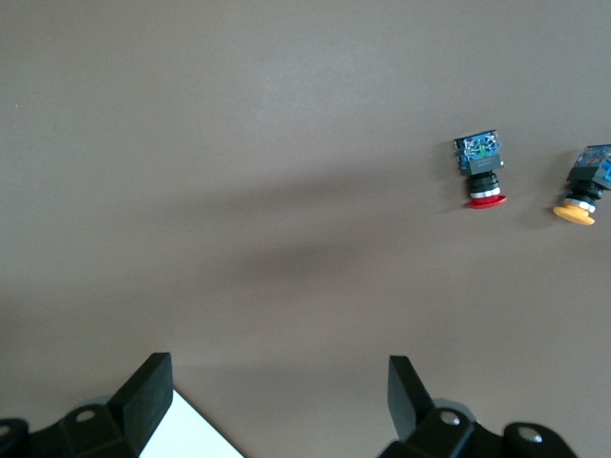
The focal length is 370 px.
<question>i need the depth for the red-capped button at (483, 173)
Give it in metres.</question>
<answer>About 0.385 meters.</answer>
<question>What's the camera's distance to the orange-yellow-capped button at (583, 191) (metres)?</question>
<answer>About 0.385 meters.</answer>
<question>Please report the distance between the lens and the spot at (221, 79). Give it in metres.</question>
<answer>About 0.379 meters.</answer>
<question>How far back from the lens is the spot at (325, 317) (metres)?</question>
<answer>About 0.448 meters.</answer>
<question>What distance is the spot at (532, 319) from the camera at (metres)?</question>
<answer>About 0.450 meters.</answer>
<question>Work out how far the spot at (469, 409) is from the camera's viewpoint. Give it in metres.</question>
<answer>About 0.483 meters.</answer>
